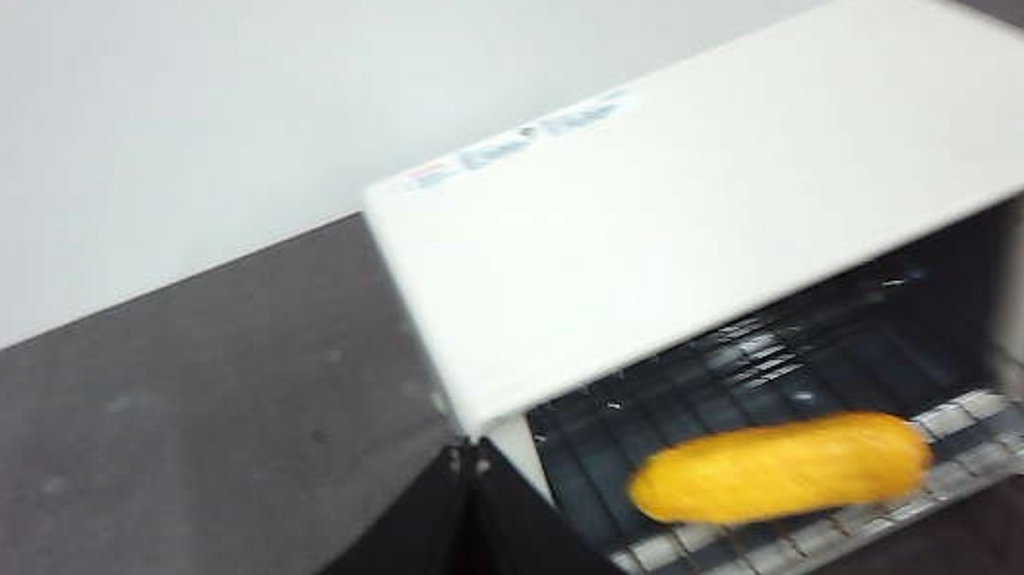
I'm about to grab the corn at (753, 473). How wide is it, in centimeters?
I'd put it at 4.1 centimeters.
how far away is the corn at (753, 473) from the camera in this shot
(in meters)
Depth: 0.406 meters.
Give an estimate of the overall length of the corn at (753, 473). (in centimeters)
Roughly 13.8 centimeters at its longest.
